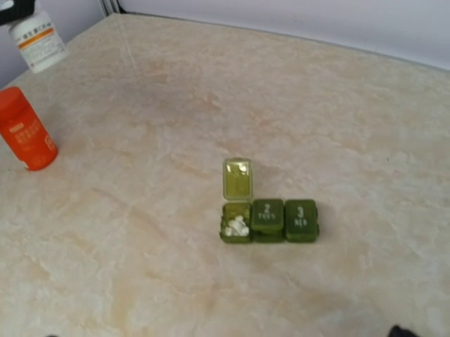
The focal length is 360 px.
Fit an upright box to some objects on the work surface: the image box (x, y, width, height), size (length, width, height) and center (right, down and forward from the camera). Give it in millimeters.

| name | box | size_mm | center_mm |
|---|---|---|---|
| green pill box | [219, 158, 33, 86] | [66, 30, 46] | [11, 32, 341] |

